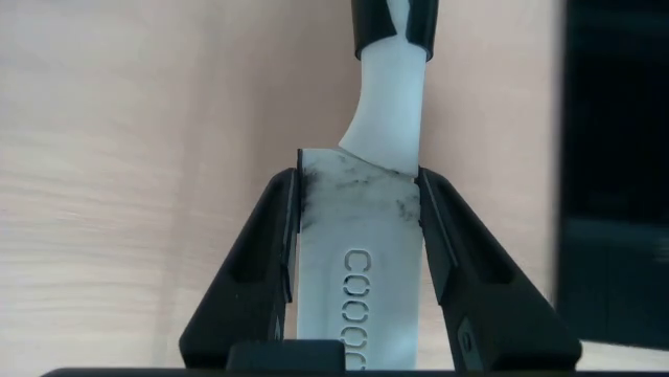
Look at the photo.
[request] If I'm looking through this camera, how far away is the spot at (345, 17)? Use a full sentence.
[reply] Seen from the camera, the spot at (345, 17) lies at a depth of 20.6 cm.
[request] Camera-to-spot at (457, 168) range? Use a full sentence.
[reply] The z-distance from the camera to the spot at (457, 168) is 19.2 cm.
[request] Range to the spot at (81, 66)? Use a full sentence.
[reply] The depth of the spot at (81, 66) is 20.5 cm.
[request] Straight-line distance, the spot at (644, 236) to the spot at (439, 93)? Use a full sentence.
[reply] As the crow flies, the spot at (644, 236) to the spot at (439, 93) is 13.7 cm.
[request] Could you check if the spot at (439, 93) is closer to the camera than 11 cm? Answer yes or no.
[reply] No.
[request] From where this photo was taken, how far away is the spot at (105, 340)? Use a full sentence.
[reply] The picture puts the spot at (105, 340) at a depth of 17.9 cm.
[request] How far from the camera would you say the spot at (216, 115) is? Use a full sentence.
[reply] From the lens, the spot at (216, 115) is about 19.9 cm away.
